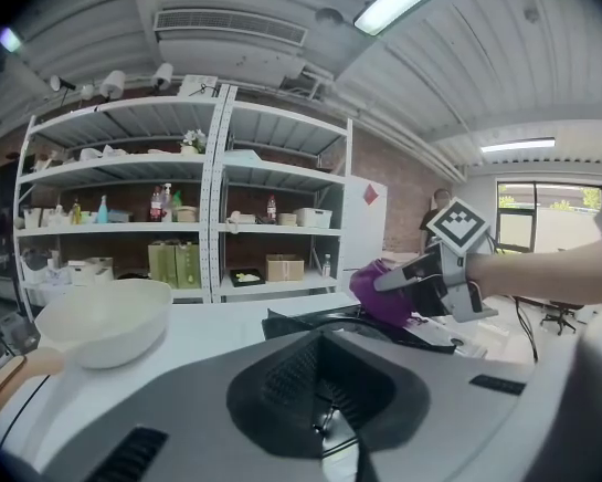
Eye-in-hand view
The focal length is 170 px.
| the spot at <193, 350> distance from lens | 0.26 m |
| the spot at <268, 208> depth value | 1.24 m |
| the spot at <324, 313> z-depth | 0.29 m |
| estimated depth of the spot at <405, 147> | 2.22 m |
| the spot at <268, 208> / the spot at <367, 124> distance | 1.82 m |
